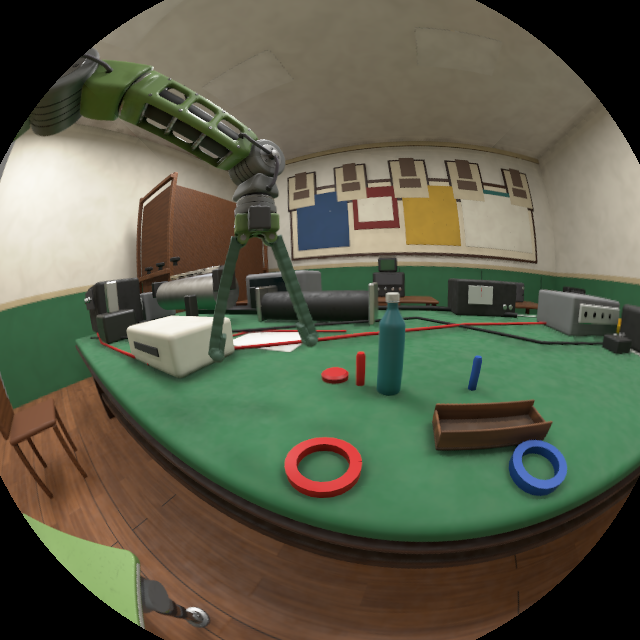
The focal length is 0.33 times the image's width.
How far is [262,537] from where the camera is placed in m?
0.550

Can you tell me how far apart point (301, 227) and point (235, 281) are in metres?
3.405

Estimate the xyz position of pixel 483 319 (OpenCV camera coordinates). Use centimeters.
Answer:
(104.6, -0.3, 109.5)

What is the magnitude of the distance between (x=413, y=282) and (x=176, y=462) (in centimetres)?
419.5

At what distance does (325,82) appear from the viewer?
66.15 inches

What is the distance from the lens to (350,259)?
162.79 inches

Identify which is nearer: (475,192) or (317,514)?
(317,514)

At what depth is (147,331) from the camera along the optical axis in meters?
0.550

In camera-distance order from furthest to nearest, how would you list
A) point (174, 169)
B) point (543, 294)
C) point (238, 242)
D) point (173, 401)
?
point (174, 169)
point (543, 294)
point (173, 401)
point (238, 242)

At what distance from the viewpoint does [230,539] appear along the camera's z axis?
1.672ft

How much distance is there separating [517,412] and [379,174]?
4.611m

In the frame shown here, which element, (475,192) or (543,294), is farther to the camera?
(475,192)

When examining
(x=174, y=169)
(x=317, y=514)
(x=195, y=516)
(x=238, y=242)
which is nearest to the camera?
(x=317, y=514)

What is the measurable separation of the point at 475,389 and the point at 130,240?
13.779 feet

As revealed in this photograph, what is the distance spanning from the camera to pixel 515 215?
2.634 metres

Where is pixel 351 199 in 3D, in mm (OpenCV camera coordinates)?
(629, -2408, 3790)

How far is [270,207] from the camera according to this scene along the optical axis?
0.908 ft

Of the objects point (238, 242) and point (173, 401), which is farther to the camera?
point (173, 401)

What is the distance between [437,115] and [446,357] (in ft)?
13.973

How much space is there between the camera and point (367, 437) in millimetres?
311

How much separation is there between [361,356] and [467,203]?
4391 millimetres

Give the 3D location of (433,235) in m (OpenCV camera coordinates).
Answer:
(2.123, -1.581, 3.410)

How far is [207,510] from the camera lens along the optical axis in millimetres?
640
